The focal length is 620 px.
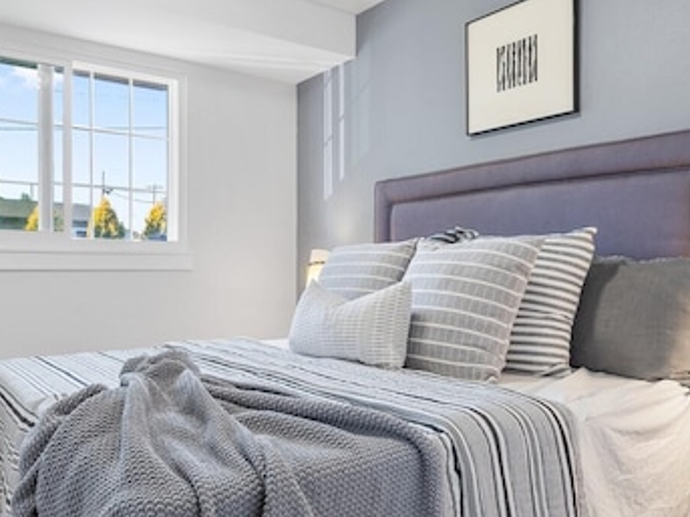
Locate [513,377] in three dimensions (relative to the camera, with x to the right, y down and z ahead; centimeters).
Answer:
(54, 39, 208)

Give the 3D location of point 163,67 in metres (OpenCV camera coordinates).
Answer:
(-1.07, -1.11, 3.58)

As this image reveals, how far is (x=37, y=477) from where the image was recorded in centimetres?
108

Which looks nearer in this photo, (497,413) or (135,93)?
(497,413)

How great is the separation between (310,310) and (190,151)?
1794mm

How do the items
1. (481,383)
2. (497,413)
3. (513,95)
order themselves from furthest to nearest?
1. (513,95)
2. (481,383)
3. (497,413)

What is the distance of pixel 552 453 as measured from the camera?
4.87 feet

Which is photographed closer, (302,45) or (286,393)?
(286,393)

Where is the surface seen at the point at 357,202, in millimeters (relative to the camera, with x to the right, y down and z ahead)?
(53, -326, 3731)

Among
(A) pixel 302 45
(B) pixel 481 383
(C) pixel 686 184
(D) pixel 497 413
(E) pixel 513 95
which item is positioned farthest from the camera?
(A) pixel 302 45

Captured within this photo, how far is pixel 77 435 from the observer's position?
43.4 inches

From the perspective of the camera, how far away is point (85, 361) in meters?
2.03

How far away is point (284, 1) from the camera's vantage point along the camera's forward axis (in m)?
3.40

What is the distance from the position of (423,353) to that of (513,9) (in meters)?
1.72

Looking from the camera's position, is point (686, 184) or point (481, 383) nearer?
point (481, 383)

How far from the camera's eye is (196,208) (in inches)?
146

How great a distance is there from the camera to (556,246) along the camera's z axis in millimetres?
2289

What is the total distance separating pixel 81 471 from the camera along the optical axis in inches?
39.7

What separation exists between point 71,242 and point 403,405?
7.96 feet

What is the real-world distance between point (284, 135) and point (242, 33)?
3.18 ft

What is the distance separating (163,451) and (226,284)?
284cm

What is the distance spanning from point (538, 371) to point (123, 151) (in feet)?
8.48

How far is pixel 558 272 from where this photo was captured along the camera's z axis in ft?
7.31
